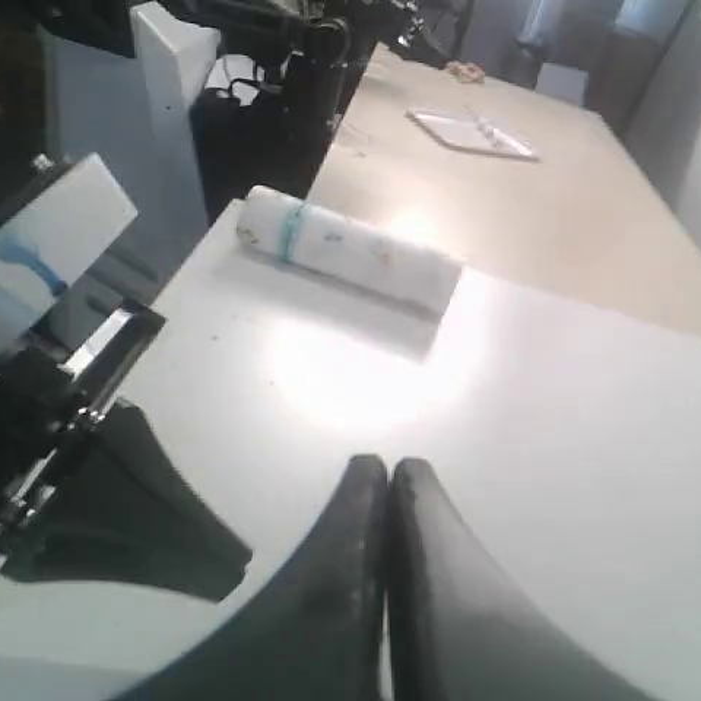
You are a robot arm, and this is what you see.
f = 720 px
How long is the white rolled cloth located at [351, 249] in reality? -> 23.8cm
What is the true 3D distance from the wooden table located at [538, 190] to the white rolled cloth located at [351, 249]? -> 67.7cm
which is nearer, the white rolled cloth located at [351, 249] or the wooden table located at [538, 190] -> the white rolled cloth
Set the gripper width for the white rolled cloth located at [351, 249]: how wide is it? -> 6.6cm
